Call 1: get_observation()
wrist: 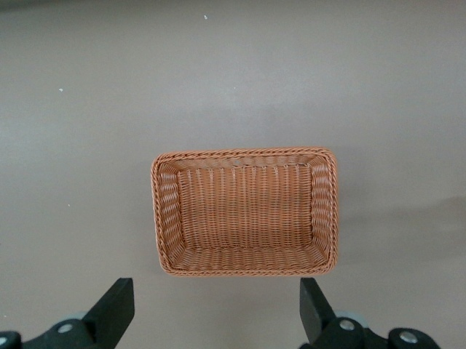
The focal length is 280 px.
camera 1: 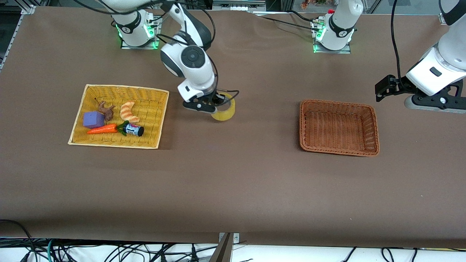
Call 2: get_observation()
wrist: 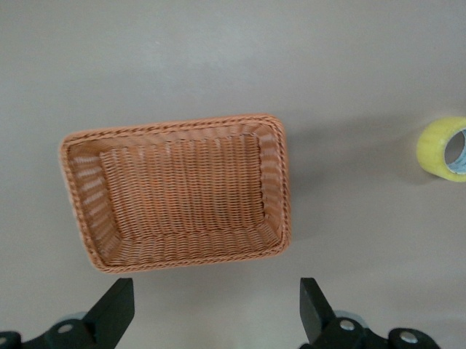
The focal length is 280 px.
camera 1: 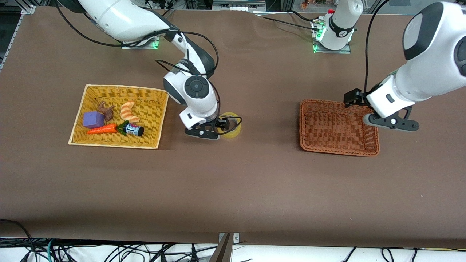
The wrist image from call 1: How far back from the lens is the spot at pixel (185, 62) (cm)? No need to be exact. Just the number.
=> 56
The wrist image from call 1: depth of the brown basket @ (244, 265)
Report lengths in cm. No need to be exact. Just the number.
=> 55
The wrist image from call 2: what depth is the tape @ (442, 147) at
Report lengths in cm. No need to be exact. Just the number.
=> 47
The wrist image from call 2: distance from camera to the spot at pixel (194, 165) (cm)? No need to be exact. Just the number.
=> 49
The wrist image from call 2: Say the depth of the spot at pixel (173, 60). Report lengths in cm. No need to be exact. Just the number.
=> 45
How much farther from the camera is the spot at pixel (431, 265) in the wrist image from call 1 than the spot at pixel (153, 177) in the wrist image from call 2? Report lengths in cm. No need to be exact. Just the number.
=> 8
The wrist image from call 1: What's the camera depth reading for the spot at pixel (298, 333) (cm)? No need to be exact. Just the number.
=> 61
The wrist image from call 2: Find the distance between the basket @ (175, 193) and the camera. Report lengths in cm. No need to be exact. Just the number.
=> 51
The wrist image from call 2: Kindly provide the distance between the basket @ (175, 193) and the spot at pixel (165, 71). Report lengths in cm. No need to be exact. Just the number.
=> 21
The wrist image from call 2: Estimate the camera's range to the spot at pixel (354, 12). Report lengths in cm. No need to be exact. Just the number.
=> 44
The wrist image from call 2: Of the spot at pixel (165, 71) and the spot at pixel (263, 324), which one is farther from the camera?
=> spot at pixel (263, 324)
